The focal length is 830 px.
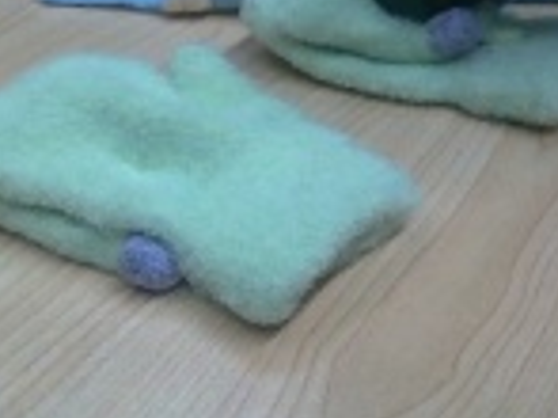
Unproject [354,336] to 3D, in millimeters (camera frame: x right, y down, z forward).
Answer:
(16, 28, 184)

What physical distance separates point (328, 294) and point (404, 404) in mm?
35

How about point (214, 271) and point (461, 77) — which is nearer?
point (214, 271)

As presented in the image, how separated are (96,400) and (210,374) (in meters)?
0.024

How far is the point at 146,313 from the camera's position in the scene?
0.617ft

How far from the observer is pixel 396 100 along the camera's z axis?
271 mm

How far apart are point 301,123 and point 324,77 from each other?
0.189 feet

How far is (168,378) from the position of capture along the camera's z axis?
17.3 centimetres

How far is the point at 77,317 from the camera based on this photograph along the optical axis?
0.187m

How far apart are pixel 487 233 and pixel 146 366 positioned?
9.4 cm

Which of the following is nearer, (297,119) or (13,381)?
(13,381)

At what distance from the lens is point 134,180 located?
201 mm

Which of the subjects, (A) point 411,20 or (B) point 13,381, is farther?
(A) point 411,20

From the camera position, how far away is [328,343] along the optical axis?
7.18 inches

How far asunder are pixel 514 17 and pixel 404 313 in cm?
14.8

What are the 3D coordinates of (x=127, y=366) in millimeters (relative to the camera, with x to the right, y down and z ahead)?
(-33, 34, 175)

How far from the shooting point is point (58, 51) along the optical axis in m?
0.301

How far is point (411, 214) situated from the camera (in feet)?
0.723

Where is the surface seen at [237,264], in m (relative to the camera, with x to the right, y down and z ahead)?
(-0.010, 0.012, 0.180)

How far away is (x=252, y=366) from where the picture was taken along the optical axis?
0.176 meters

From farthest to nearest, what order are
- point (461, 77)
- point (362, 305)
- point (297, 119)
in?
point (461, 77) → point (297, 119) → point (362, 305)

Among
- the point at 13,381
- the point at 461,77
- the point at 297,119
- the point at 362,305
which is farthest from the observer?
the point at 461,77

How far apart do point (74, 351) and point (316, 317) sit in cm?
5.5
